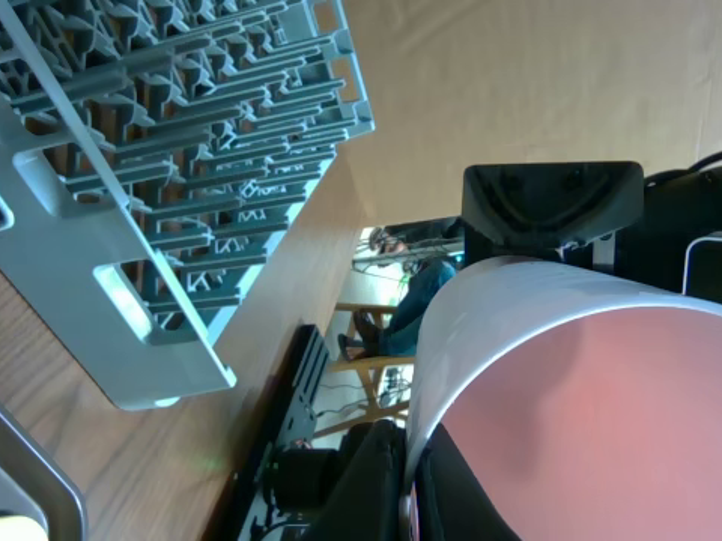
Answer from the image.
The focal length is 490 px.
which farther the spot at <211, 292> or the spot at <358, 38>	spot at <358, 38>
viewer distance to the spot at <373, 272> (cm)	281.5
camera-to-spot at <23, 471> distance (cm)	29.8
